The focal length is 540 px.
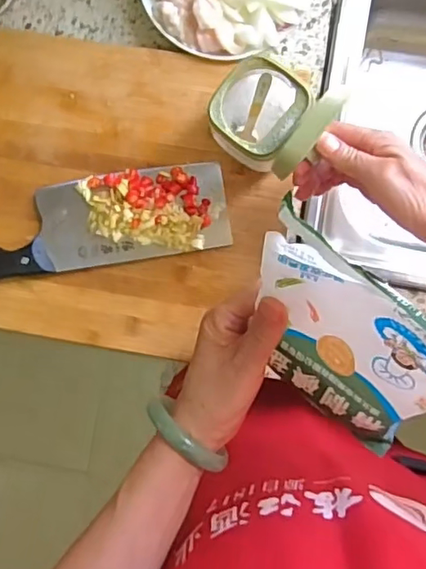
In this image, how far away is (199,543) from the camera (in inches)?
14.67

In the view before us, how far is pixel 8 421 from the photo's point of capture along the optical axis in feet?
4.492

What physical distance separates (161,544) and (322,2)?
1.619ft

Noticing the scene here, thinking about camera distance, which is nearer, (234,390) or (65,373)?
(234,390)

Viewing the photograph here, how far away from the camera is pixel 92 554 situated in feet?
1.177

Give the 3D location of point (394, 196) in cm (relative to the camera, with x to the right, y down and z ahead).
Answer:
(12.9, -6.4, 38.9)

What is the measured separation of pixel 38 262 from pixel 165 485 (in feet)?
0.786

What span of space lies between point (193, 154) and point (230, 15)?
0.450 feet

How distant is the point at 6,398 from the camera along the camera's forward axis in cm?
135.9

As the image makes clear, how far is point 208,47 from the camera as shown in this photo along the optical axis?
0.498m

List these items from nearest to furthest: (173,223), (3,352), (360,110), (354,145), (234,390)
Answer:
(234,390), (354,145), (173,223), (360,110), (3,352)

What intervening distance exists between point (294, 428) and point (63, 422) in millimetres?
1016

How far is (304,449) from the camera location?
456mm

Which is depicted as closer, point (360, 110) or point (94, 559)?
point (94, 559)

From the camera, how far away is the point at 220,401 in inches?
14.09

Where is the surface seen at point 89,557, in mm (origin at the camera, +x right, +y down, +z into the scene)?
(-78, 168, 358)

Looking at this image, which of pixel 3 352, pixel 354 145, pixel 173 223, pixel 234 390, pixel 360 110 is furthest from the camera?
pixel 3 352

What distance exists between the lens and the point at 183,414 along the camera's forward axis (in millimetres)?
369

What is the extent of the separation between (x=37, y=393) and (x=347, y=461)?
108.1 centimetres

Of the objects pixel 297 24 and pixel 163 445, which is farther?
pixel 297 24

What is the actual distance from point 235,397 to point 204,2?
14.12 inches

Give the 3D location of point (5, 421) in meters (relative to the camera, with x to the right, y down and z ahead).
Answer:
(-0.515, 0.332, 1.370)

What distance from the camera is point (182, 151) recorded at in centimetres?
50.8
